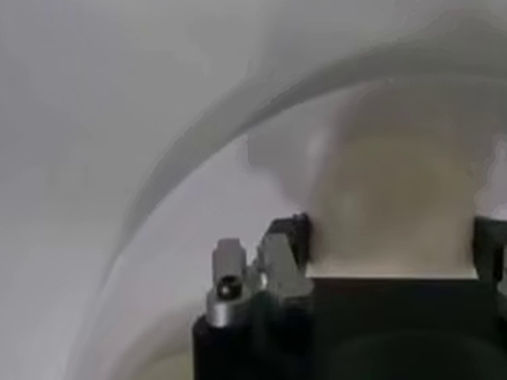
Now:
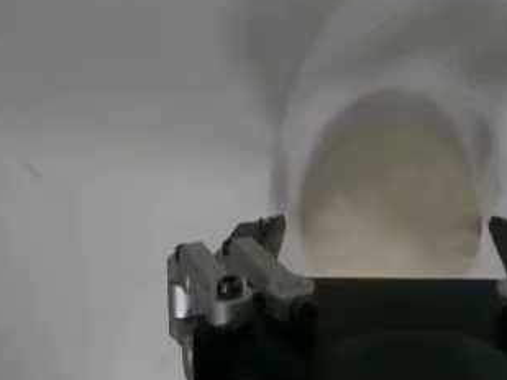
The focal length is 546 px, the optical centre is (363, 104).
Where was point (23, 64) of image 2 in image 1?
out of view
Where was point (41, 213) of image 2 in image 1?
out of view
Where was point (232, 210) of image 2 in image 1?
out of view
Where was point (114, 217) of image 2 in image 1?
out of view
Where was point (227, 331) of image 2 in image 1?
on the gripper
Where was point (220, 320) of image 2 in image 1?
on the gripper
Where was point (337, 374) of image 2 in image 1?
on the gripper
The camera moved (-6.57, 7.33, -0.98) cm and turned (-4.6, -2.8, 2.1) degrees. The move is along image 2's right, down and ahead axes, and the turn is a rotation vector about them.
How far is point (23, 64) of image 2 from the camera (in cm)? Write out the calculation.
Same point in image 1: out of view, so can't triangulate
Estimated depth ≈ 27.0 cm
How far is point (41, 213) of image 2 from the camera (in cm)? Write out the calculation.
Same point in image 1: out of view, so can't triangulate
Estimated depth ≈ 27.1 cm
